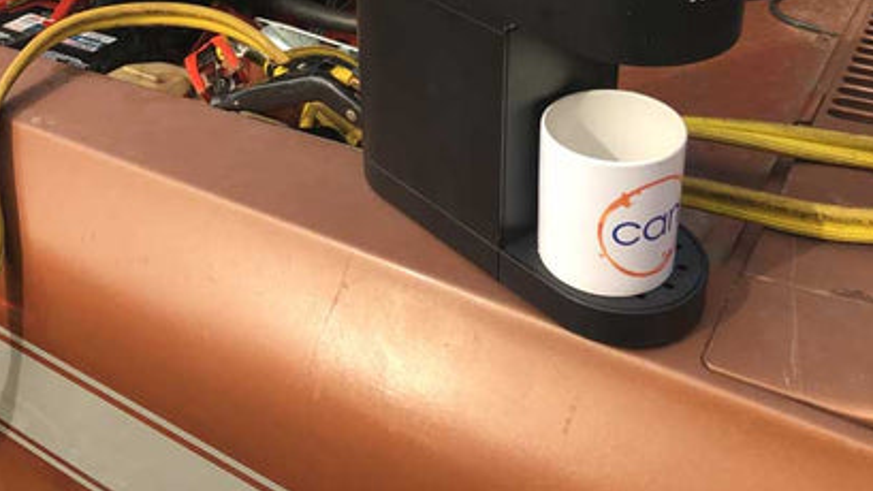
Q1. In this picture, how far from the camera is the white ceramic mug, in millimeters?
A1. 929mm

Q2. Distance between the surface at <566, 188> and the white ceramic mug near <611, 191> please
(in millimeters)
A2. 25mm

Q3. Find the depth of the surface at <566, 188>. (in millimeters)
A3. 932mm

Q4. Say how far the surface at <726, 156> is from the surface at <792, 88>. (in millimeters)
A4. 62mm

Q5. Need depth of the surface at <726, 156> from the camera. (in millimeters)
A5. 971mm

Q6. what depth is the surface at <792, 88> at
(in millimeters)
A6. 994mm

